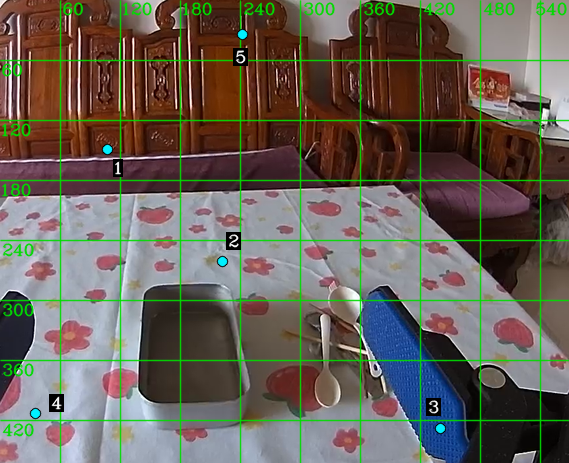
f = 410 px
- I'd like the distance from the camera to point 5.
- Approx. 1.440 m.
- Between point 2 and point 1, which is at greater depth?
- Point 1.
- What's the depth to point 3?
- Approx. 0.077 m.
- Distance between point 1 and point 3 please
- Approx. 1.572 m.
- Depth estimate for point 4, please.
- Approx. 0.377 m.
